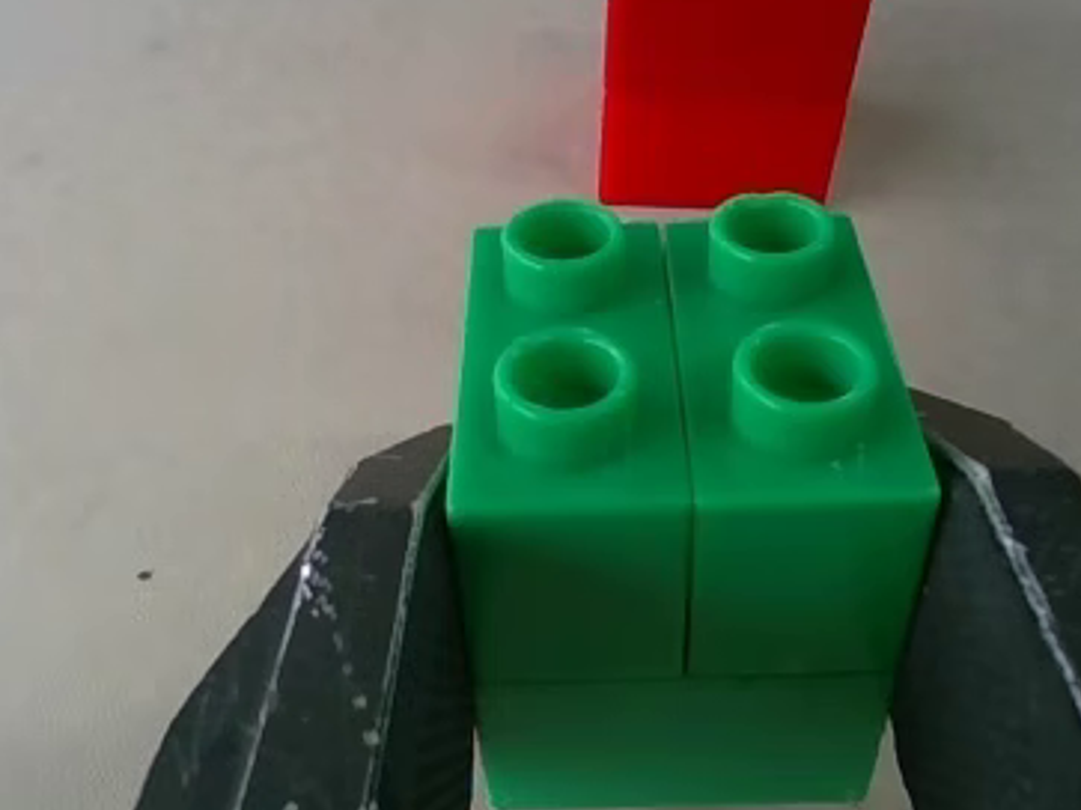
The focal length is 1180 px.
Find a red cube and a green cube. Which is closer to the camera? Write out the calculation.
Red cube: pixel (743, 13), depth: about 14.2 cm
Green cube: pixel (674, 537), depth: about 7.9 cm
Comparison: 7.9 < 14.2
Closer: green cube
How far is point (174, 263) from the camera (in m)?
0.149
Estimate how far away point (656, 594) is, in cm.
8.3
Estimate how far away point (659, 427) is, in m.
0.082
